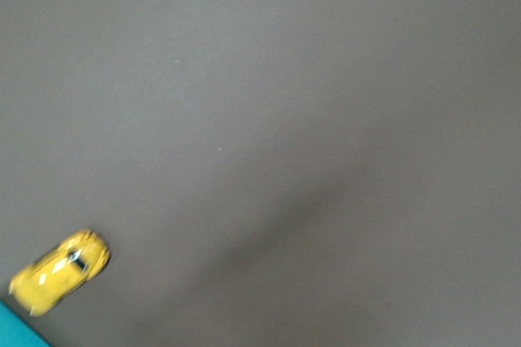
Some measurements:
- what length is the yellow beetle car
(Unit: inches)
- 4.5 in
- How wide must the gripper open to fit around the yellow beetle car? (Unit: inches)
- 1.8 in
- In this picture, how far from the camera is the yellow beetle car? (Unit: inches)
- 16.6 in
